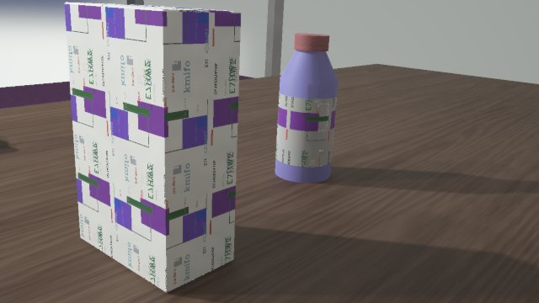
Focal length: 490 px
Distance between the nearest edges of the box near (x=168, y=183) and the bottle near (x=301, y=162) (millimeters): 136
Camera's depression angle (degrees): 17
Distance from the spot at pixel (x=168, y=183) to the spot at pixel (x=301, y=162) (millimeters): 202
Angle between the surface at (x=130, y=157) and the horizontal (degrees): 90
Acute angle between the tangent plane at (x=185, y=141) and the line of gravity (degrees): 0
